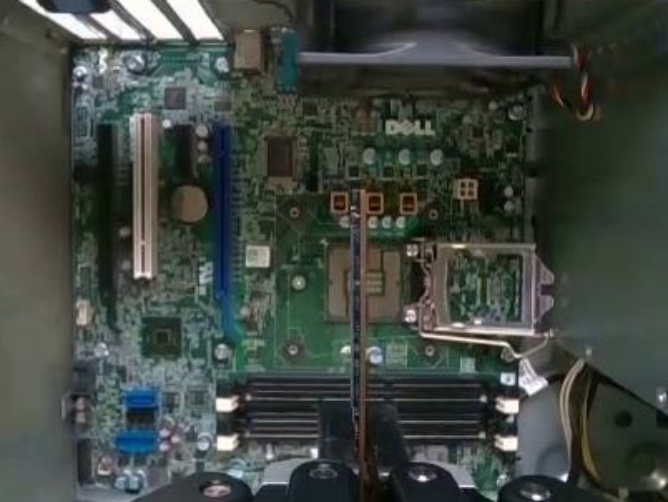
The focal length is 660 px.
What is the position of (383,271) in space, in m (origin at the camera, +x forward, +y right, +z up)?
(0.354, 0.026, -0.011)

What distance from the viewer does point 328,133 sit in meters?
0.35

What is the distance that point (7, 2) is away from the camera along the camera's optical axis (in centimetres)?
26.0

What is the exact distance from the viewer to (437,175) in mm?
352

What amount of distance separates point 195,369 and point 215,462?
2.12 inches

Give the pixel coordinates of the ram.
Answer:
(358, 300)

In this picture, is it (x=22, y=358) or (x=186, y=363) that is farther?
(x=186, y=363)

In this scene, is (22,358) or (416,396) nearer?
(22,358)

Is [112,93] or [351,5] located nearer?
[351,5]

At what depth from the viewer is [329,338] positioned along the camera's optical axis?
14.17 inches

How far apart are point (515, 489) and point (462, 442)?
0.26 m

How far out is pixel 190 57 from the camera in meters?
0.34

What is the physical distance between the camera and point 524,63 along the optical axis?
0.683 ft

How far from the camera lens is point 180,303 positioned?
13.98 inches

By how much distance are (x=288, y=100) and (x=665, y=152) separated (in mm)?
187

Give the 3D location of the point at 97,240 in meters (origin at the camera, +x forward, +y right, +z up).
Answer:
(0.348, -0.127, 0.006)

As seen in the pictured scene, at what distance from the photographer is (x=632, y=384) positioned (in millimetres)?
258

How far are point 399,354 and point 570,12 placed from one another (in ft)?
0.63
